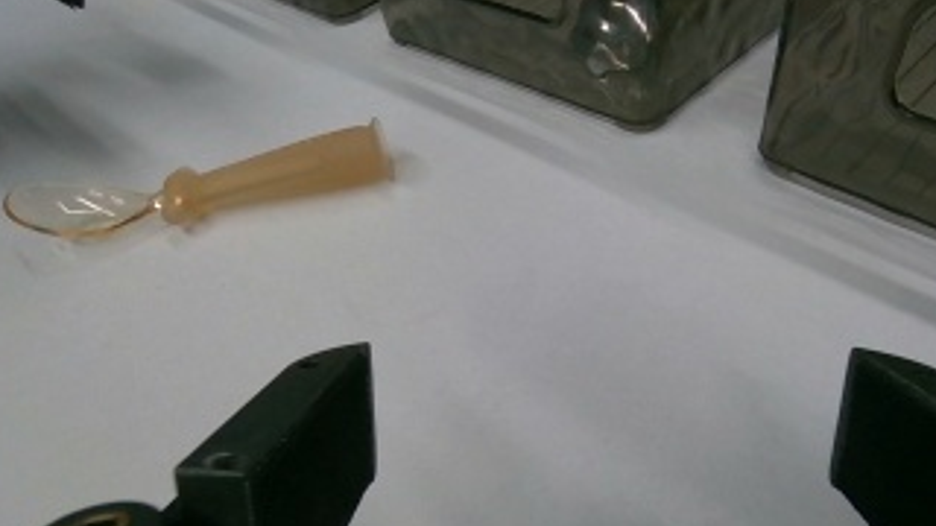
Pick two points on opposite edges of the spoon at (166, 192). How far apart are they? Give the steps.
Physical size ~ 13.4 cm
Opposite edges: (15, 221), (386, 152)
Size in the image = sqrt((386 - 15)**2 + (221 - 152)**2) = 377 px
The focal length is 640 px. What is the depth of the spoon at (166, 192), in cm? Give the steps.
Distance = focal length * physical size / size in the image = 640 * 13.4 / 377 = 22.7 cm
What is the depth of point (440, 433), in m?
0.156
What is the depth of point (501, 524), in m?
0.139
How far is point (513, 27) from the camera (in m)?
0.234
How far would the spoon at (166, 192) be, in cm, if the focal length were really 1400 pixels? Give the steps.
Distance = focal length * physical size / size in the image = 1400 * 13.4 / 377 = 49.8 cm
